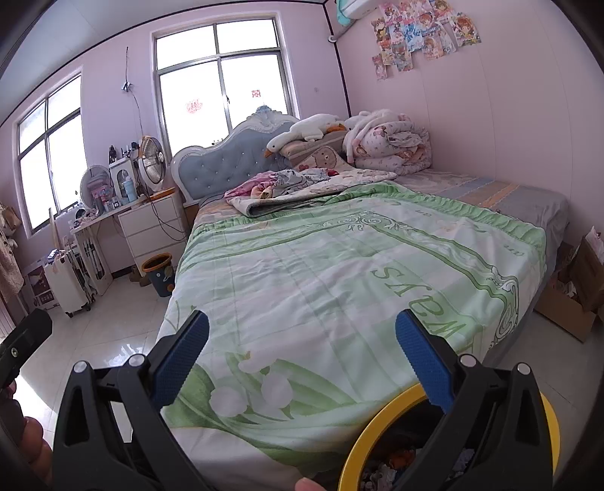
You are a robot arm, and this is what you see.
Find the real distance, not the image one, between the spot at (x=369, y=124) and the spot at (x=176, y=101).
1: 4.03 metres 2: 2.01 metres

2

What's the distance between the spot at (x=243, y=73) and the spot at (x=181, y=318)?
1: 6.29 metres 2: 2.71 metres 3: 4.13 metres 4: 9.59 metres

2

Pick the nearer of the spot at (x=182, y=193) and the spot at (x=390, y=191).
1: the spot at (x=182, y=193) 2: the spot at (x=390, y=191)

2

How far does the camera sit from the spot at (x=243, y=73)?
1: 0.49 metres 2: 4.19 metres 3: 2.05 metres 4: 1.00 metres

3

Could you estimate how far the spot at (x=176, y=101) is from the camera?
1: 1.88 metres 2: 17.38 metres 3: 8.27 metres 4: 3.94 metres

1

